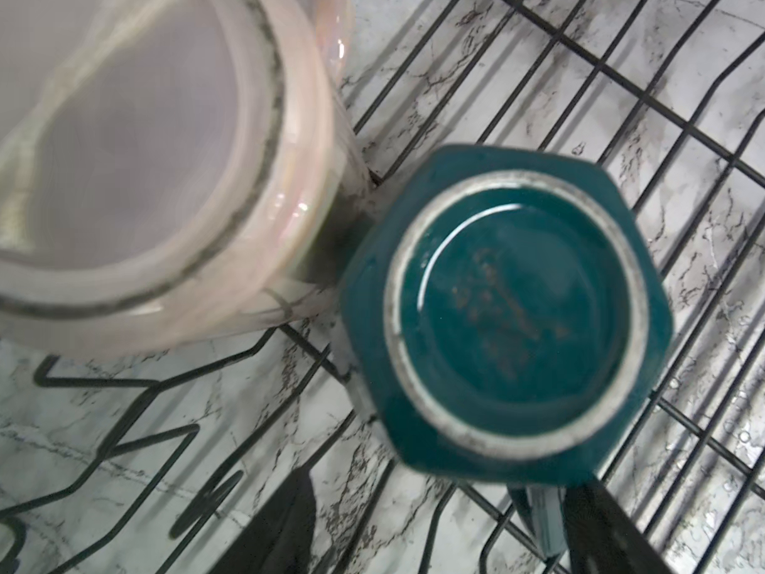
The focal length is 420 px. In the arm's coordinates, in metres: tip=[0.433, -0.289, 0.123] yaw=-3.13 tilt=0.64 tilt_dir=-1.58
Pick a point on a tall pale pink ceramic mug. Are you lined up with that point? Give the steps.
Tall pale pink ceramic mug: pixel (86, 108)
Where the gripper would land, going straight down: (427, 405)
Error right in the picture ~ -0.059 m
Error up in the picture ~ 0.069 m
Picture right, in the arm's axes = (cos(yaw), sin(yaw)) = (cos(-3.13), sin(-3.13)) = (-1.000, -0.012)
Picture up, in the arm's axes = (-sin(yaw), cos(yaw)) = (0.012, -1.000)
Move = error right * picture right + error up * picture up = -0.059 * (-1.000, -0.012) + 0.069 * (0.012, -1.000) = (0.060, -0.068) m
Goal = tip + move = (0.433, -0.289) + (0.060, -0.068) = (0.493, -0.357) m
Distance to move = sqrt(0.060**2 + (-0.068)**2) = 0.091 m
Lined up (within 0.02 m)? 0.091 >= 0.02, so no
